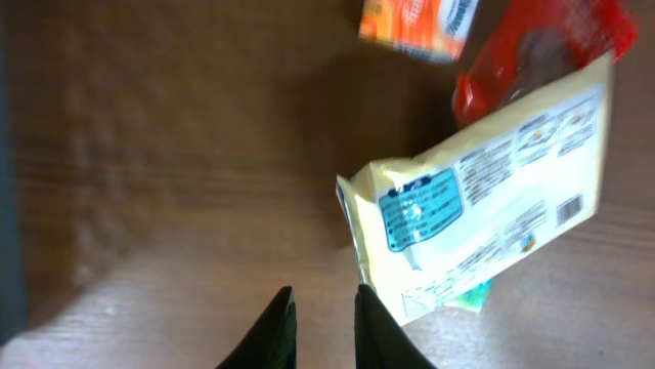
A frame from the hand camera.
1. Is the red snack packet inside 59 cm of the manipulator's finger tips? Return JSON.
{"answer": true}
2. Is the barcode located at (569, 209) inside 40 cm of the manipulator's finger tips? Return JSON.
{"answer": true}
